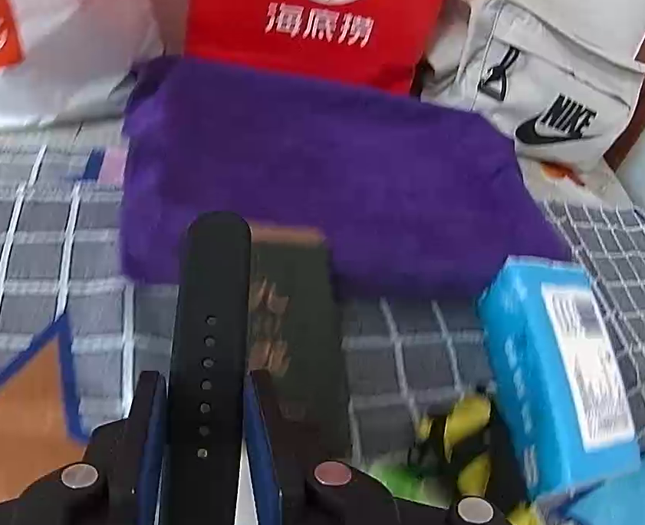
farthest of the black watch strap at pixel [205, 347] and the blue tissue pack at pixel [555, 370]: the blue tissue pack
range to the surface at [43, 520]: 57 mm
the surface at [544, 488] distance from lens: 245 mm
